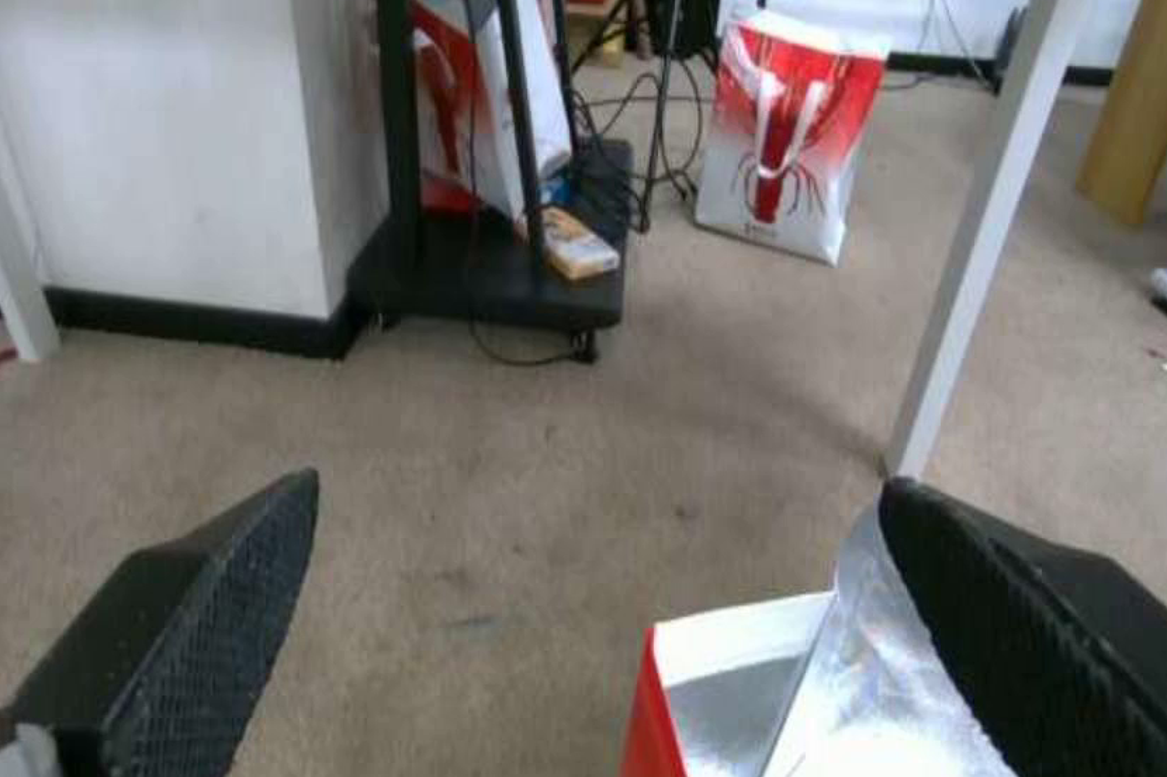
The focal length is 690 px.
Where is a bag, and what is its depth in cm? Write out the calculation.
Pixel: (796, 89)
Edge pixels: (713, 117), (856, 151)
Span in pixels = sqrt((856 - 713)^2 + (151 - 117)^2) = 147 px
Physical span: about 26.4 cm
Distance = focal length * physical span / span in pixels = 690 * 26.4 / 147 = 123.9 cm
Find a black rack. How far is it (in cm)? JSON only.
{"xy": [430, 264], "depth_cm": 105.4}
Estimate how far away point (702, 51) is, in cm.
259.4
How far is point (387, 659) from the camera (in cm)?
65.4
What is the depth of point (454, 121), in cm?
106.6
